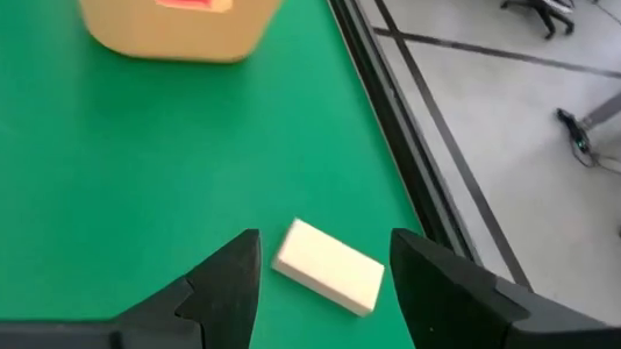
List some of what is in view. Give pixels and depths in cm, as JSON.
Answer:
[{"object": "block", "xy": [328, 266], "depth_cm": 21.4}]

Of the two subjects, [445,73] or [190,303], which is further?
[445,73]

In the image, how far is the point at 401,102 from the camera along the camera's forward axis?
0.318m

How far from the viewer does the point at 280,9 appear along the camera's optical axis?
357 millimetres

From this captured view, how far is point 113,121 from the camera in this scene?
0.746 feet

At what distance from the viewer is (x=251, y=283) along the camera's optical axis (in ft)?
0.289

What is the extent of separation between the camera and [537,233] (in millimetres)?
1669

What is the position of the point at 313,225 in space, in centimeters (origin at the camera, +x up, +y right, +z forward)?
(-3.2, 0.1, 24.1)

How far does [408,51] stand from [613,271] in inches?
55.13

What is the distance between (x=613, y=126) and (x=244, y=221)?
2.846 metres

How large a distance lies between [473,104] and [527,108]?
16.15 inches

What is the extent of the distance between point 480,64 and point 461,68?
18.9 cm

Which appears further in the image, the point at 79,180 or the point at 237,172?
the point at 237,172

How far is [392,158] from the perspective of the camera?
11.93 inches

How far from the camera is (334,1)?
1.282ft

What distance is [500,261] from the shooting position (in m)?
1.499

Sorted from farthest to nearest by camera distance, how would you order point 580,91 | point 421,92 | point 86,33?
point 580,91
point 421,92
point 86,33

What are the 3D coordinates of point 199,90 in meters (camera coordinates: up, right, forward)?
(0.060, -0.080, 0.267)
